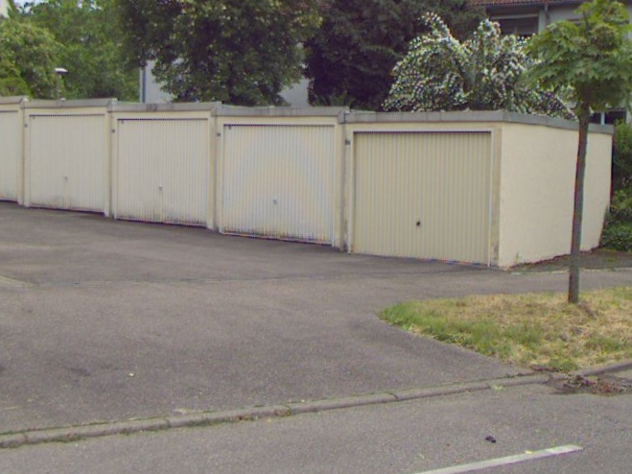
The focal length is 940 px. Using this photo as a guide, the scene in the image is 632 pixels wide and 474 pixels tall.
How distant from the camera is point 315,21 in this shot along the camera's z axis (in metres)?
28.5

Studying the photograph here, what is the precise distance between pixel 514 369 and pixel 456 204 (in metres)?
7.66

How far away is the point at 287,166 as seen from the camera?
58.4ft

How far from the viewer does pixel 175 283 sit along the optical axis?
11.4m

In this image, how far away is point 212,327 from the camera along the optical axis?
9.12 metres

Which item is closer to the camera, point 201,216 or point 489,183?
point 489,183

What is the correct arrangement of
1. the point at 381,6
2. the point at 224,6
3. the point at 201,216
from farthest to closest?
the point at 381,6
the point at 224,6
the point at 201,216

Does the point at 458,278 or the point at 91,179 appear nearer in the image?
the point at 458,278

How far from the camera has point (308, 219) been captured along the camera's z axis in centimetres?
1768

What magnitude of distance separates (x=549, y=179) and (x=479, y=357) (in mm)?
9598

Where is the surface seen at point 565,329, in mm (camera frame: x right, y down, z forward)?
(2459, 879, 9733)

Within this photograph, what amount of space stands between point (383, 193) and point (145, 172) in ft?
18.7

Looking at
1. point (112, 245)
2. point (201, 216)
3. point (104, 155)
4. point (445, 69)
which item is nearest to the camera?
point (112, 245)

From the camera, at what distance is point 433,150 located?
639 inches

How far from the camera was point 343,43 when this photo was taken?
2703 centimetres

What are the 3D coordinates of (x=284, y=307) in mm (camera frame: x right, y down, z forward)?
(-365, 732, 10342)

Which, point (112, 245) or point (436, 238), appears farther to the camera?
point (436, 238)

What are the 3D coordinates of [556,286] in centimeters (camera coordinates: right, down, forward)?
(300, 59, 1227)

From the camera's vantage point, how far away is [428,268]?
14.2 metres

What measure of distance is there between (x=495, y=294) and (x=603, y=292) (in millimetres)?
1497

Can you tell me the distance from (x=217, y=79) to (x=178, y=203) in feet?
20.8

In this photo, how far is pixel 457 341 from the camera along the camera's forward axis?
30.7ft

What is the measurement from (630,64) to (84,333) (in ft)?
20.1
